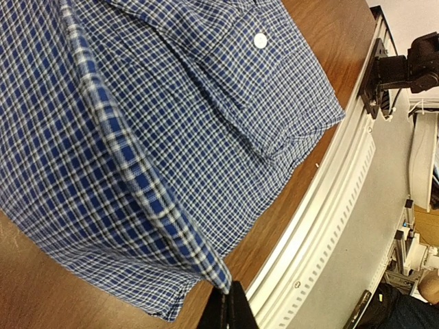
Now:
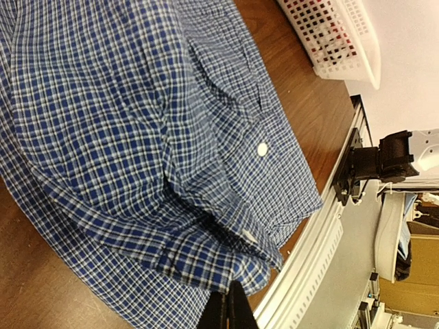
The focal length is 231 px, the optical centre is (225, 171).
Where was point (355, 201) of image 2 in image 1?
[386, 117]
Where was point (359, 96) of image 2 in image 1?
[379, 7]
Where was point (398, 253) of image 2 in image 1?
[433, 179]
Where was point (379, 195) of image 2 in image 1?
[411, 115]
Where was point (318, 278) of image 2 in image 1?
[352, 198]
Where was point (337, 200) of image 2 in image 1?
[366, 112]
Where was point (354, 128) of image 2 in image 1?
[378, 38]
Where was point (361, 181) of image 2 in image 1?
[391, 93]
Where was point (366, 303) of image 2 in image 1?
[402, 233]
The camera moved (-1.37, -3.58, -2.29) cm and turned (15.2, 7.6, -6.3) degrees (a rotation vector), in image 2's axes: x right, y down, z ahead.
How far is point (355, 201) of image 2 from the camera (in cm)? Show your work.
In image 1: (386, 117)
Lens distortion: too large to triangulate
Depth by eye ≈ 45.8 cm
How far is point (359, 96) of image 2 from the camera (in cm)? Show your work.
In image 1: (379, 7)
Lens distortion: too large to triangulate
Depth by eye ≈ 53.5 cm
